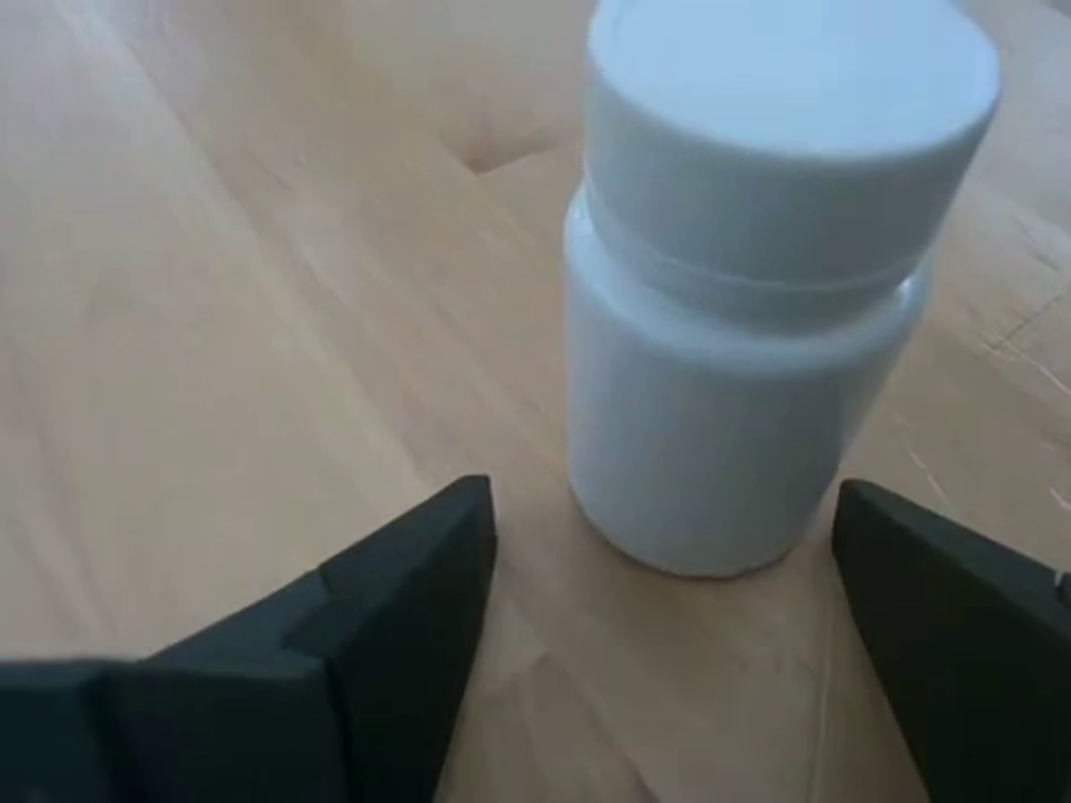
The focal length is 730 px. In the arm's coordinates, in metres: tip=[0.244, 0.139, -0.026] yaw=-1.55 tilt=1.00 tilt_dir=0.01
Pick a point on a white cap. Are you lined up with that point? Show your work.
White cap: pixel (788, 112)
Spot straight below the gripper: (674, 530)
Offset right in the picture ≈ 0.002 m
Offset up in the picture ≈ 0.003 m
Picture right, in the arm's axes = (cos(yaw), sin(yaw)) = (cos(-1.55), sin(-1.55)) = (0.021, -1.000)
Picture up, in the arm's axes = (-sin(yaw), cos(yaw)) = (1.000, 0.021)
Move = offset right × picture right + offset up × picture up = 0.002 × (0.021, -1.000) + 0.003 × (1.000, 0.021) = (0.003, -0.002) m
New position = tip + move = (0.244, 0.139) + (0.003, -0.002) = (0.247, 0.137) m
Length of the move = √(0.003² + (-0.002)²) = 0.004 m
Lined up (within 0.02 m)? 0.004 < 0.02, so yes
